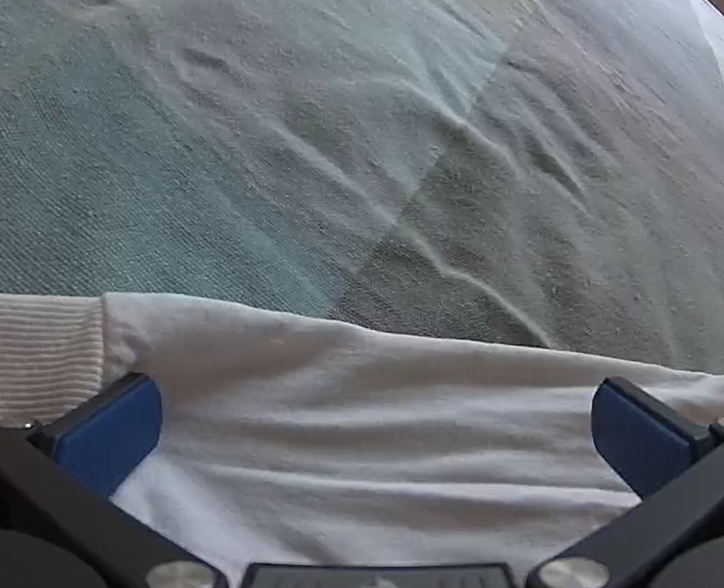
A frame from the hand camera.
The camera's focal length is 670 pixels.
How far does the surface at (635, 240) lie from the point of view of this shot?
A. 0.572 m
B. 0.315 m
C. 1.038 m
B. 0.315 m
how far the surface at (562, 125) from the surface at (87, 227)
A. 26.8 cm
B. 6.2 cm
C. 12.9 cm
A. 26.8 cm
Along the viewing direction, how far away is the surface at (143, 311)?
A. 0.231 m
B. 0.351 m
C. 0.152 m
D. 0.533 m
C. 0.152 m
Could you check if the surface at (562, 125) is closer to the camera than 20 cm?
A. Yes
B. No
B. No
